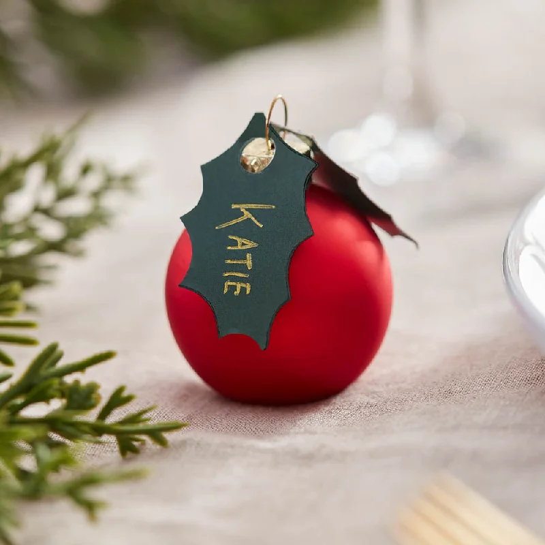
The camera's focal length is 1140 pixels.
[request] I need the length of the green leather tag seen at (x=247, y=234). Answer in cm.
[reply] 5.8 centimetres.
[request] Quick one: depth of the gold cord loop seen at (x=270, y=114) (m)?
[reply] 0.304 metres.
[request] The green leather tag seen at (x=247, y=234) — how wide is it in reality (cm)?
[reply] 3.4 centimetres.
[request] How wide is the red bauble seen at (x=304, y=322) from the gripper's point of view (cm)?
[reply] 5.9 centimetres.
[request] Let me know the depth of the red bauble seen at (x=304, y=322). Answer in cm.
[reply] 29.8 centimetres.
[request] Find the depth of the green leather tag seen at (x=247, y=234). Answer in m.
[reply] 0.302 metres.
